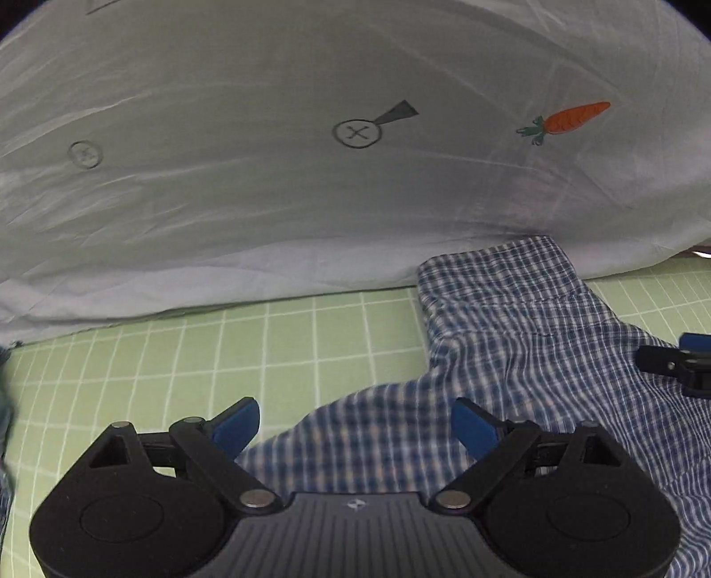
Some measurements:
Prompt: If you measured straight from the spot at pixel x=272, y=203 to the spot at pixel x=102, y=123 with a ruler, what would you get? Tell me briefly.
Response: approx 13.9 centimeters

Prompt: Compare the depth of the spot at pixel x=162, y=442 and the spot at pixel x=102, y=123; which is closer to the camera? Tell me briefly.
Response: Should be the spot at pixel x=162, y=442.

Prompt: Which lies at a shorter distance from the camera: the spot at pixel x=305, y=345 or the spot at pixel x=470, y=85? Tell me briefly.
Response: The spot at pixel x=470, y=85 is closest.

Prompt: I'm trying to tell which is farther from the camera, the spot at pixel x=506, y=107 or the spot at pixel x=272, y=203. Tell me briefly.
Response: It's the spot at pixel x=272, y=203.

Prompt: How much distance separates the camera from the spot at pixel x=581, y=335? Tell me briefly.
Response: 21.0 centimeters or so.

